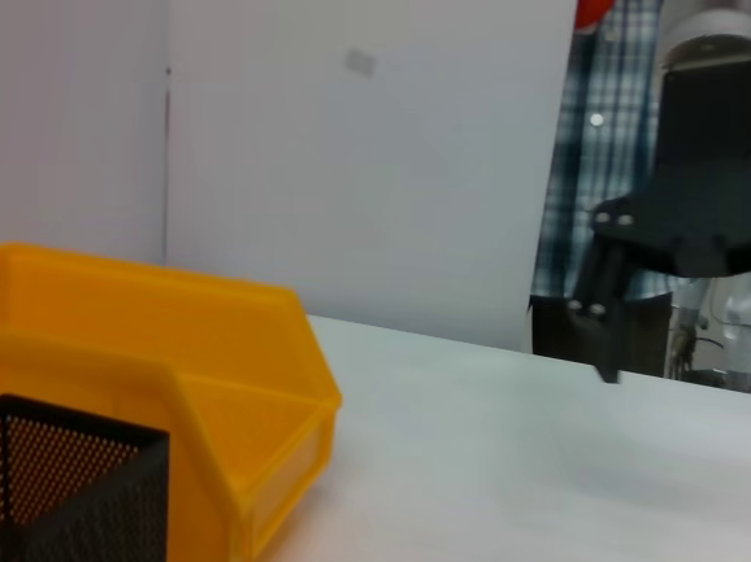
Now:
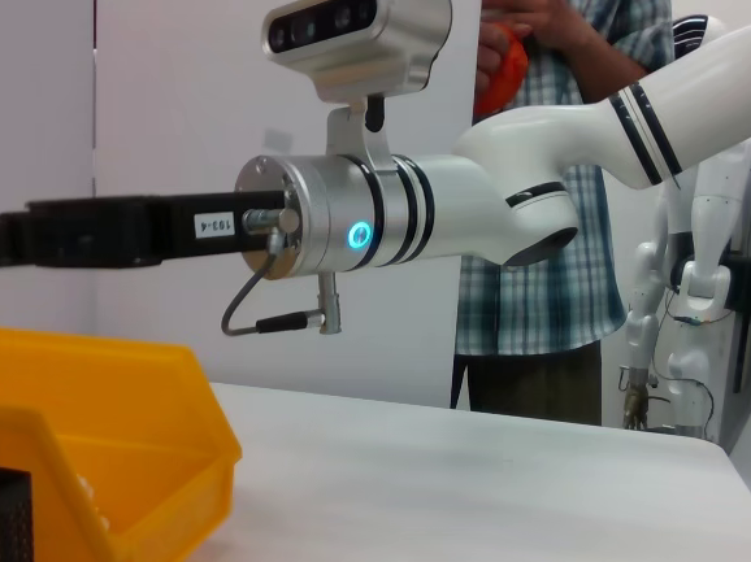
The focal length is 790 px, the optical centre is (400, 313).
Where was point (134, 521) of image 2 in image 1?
[233, 461]
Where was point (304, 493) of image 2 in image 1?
[390, 438]
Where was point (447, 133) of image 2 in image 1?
[544, 62]
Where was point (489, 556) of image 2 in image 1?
[585, 519]
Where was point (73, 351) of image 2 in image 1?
[177, 287]
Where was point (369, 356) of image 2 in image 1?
[443, 293]
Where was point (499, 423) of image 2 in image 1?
[577, 373]
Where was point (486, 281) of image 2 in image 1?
[560, 219]
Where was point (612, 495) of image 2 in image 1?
[703, 459]
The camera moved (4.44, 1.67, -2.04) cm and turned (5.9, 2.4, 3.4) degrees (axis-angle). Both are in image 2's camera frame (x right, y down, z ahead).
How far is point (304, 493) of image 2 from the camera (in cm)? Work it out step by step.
Same point in image 1: (390, 438)
Lens distortion: small
With the camera's turn undone = (390, 438) rotated by (-5.9, -2.4, -3.4) degrees = (366, 525)
Shift in x = 366 - 304 = 62 px
Pixels from centre = 366 - 400 = -34 px
Depth = (focal length * move right - pixels from centre * move ahead) / shift = (790 * 4.44 - (-34) * (-2.04)) / 62 = (3507.6 - 69.36) / 62 = 3438.24 / 62 = 55.5 cm
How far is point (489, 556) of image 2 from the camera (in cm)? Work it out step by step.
Same point in image 1: (585, 519)
Lens distortion: small
With the camera's turn undone = (585, 519) rotated by (-5.9, -2.4, -3.4) degrees = (570, 595)
Shift in x = 570 - 489 = 81 px
Pixels from centre = 570 - 400 = 170 px
Depth = (focal length * move right - pixels from centre * move ahead) / shift = (790 * 4.44 - 170 * (-2.04)) / 81 = (3507.6 - (-346.8)) / 81 = 3854.4 / 81 = 47.6 cm
